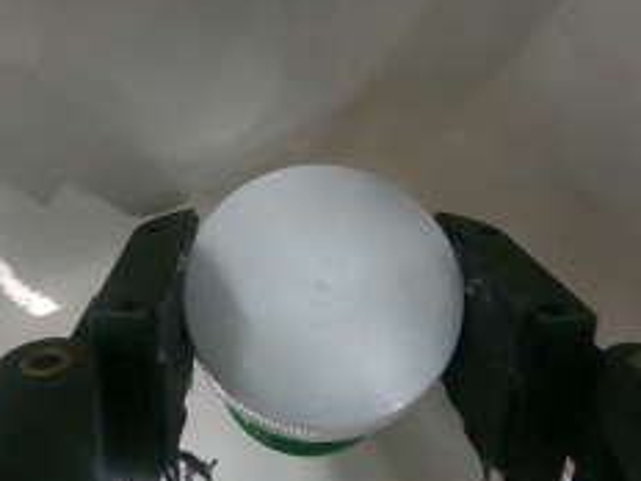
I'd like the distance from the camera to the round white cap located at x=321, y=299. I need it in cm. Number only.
9.6
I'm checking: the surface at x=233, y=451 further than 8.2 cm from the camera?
yes
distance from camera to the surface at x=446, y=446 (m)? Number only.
0.150
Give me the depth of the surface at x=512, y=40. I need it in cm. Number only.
17.0
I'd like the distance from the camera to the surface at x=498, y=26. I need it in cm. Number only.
17.0
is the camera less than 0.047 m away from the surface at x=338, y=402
no
